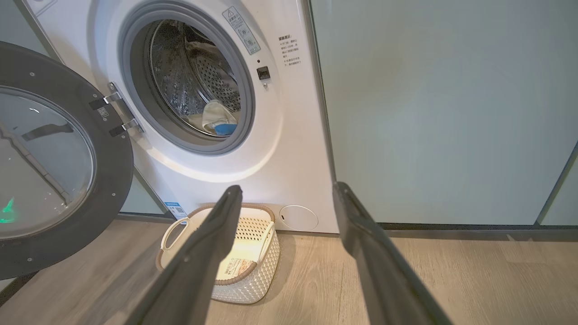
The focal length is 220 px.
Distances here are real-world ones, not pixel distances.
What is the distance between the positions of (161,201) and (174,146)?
11.67 inches

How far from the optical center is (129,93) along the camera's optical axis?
1.670 ft

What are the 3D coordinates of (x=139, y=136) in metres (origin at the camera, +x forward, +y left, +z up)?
(0.584, 0.397, 0.071)

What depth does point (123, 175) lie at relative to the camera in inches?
21.40

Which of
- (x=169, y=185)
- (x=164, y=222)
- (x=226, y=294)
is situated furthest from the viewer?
(x=164, y=222)

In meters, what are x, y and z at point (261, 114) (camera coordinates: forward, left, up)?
(0.459, 0.053, 0.100)

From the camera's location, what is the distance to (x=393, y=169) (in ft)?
1.445

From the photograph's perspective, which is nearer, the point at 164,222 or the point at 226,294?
the point at 226,294

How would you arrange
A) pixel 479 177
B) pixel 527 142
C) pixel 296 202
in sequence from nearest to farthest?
pixel 527 142 < pixel 479 177 < pixel 296 202

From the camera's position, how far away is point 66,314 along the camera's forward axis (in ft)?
2.091

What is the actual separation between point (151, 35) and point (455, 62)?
588mm

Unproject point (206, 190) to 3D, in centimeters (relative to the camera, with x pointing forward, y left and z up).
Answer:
(63.9, 23.5, -8.2)

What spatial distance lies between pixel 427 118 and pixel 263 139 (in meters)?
0.320

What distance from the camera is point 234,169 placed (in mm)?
577

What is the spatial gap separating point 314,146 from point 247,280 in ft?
1.002

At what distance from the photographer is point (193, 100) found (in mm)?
779

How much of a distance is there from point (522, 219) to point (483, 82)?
1.115 ft

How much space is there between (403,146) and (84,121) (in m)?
0.661

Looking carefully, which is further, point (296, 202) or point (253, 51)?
point (296, 202)

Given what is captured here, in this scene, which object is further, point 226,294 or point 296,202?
point 296,202

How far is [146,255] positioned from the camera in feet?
2.514

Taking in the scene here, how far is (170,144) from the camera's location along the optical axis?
0.586 meters

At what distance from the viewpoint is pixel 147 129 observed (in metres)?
0.571
